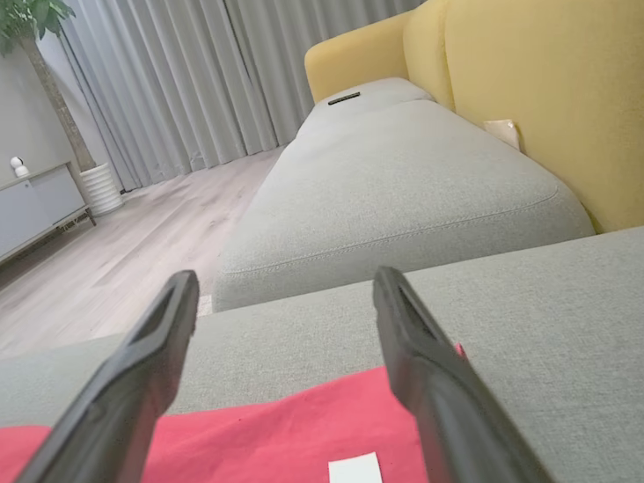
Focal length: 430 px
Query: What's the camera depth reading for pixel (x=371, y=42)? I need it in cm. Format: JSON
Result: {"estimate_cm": 268.7}
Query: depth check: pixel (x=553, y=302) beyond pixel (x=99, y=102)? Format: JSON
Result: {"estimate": false}
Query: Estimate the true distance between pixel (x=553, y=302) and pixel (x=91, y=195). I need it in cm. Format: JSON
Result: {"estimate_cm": 345.4}
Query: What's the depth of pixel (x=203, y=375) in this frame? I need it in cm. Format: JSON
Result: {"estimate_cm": 34.8}
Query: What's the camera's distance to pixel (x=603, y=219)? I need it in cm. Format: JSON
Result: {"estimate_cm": 60.9}
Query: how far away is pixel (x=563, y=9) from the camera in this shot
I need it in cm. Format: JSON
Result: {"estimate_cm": 60.1}
